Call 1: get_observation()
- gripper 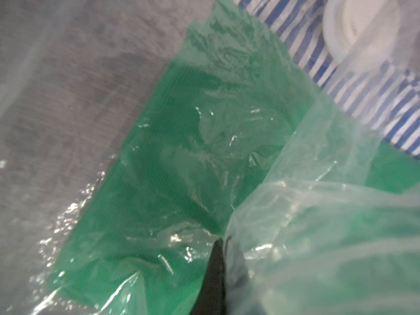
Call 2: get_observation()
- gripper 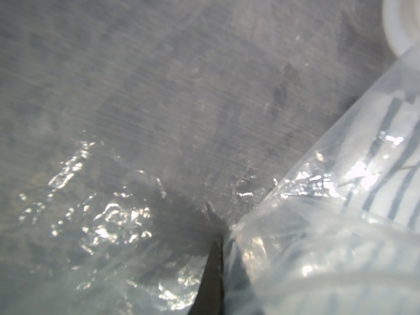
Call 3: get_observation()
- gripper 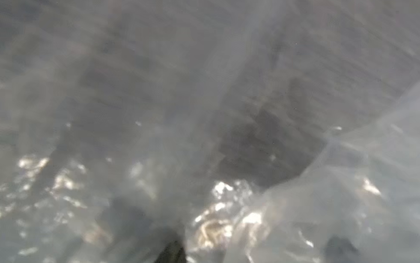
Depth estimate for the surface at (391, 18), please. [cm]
Depth: 8.4 centimetres.
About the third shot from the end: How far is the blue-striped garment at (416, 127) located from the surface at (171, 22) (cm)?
~19.1 centimetres
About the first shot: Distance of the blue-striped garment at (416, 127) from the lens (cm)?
Depth: 12.6 centimetres.
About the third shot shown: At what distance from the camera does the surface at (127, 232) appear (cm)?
Depth: 10.0 centimetres.
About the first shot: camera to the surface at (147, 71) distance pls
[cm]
Roughly 11.1 centimetres from the viewpoint.
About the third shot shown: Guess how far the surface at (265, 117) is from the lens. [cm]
It's roughly 9.3 centimetres from the lens.
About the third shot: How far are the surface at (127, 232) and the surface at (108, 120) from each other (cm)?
roughly 3.5 centimetres
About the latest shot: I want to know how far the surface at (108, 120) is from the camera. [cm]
8.8 centimetres or so.
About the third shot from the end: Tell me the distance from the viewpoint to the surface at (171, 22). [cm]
About 10.9 centimetres.
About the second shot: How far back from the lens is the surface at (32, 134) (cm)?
7.8 centimetres or so.
